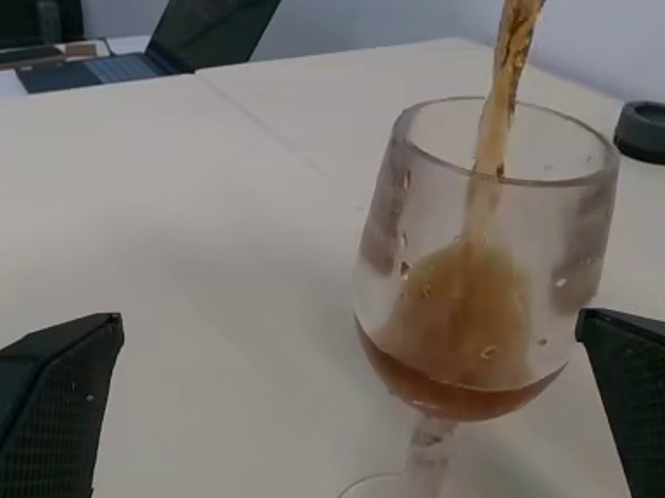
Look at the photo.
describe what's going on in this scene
a brown liquid is being poured into a clear stemmed glass on a pale table. dark gripper fingers show at the left and right edges. an open laptop sits in the background, and there's a dark round object off to the right.
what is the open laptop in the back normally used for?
computer work, like typing and browsing
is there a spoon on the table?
no, there isn't one
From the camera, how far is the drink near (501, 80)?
7.8 inches.
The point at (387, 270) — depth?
8.0 inches.
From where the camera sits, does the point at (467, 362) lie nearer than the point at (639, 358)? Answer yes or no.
No.
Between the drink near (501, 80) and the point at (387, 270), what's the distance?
2.5 inches.
